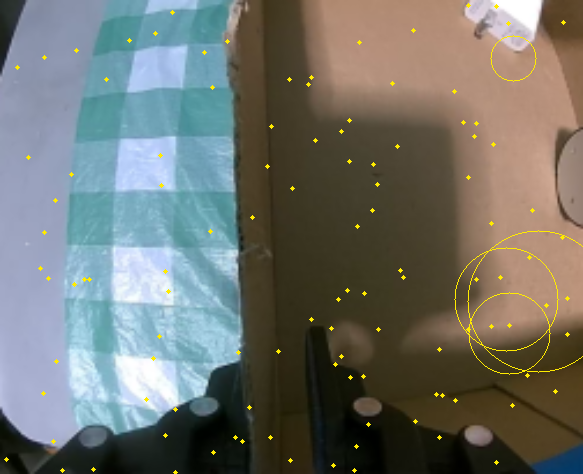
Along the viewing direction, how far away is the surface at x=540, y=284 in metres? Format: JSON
{"result_m": 0.18}
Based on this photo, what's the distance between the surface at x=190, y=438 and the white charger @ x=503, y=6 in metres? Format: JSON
{"result_m": 0.26}
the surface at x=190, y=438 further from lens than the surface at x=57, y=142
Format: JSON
{"result": false}
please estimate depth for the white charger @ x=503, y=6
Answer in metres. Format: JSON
{"result_m": 0.17}
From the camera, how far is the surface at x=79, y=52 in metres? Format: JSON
{"result_m": 0.18}
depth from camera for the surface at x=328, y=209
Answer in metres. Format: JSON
{"result_m": 0.18}
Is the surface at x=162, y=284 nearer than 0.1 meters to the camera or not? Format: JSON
{"result": false}
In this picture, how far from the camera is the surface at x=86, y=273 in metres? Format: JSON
{"result_m": 0.18}
